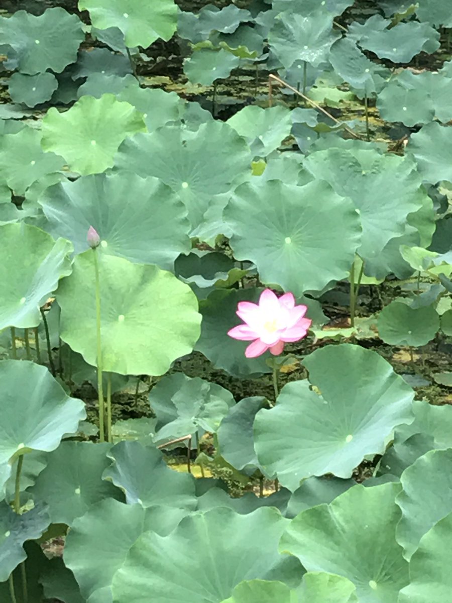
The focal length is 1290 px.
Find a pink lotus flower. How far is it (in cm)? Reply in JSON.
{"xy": [270, 323], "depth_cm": 352.1}
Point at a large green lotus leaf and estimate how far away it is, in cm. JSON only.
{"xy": [331, 416], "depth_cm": 335.5}
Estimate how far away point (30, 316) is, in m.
3.439
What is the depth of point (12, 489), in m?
3.383
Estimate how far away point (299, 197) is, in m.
3.965
